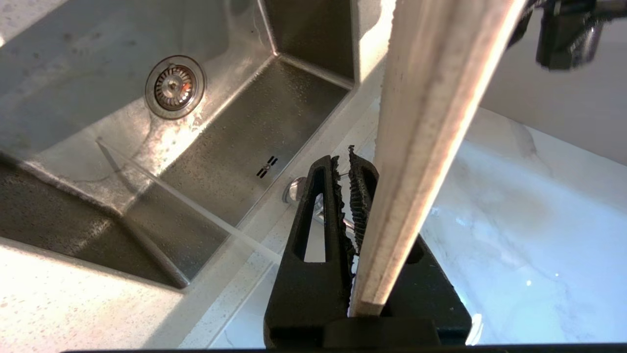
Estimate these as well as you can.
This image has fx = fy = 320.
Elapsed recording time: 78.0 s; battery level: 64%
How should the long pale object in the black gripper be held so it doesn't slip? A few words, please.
Firmly, with steady, even pressure
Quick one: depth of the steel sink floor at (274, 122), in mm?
Measured from the camera, the steel sink floor at (274, 122) is 640 mm away.
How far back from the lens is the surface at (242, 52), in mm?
The surface at (242, 52) lies at roughly 640 mm from the camera.
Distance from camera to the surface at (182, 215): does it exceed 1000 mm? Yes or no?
No.
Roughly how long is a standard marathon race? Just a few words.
About 42.2 kilometres
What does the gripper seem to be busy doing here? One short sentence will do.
It seems to be holding a long pale object near a sink.
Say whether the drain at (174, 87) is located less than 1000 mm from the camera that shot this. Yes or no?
Yes.
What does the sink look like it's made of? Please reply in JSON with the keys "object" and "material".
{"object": "sink", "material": "stainless steel"}
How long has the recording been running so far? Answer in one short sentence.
The recording has been running for 78.0 seconds.
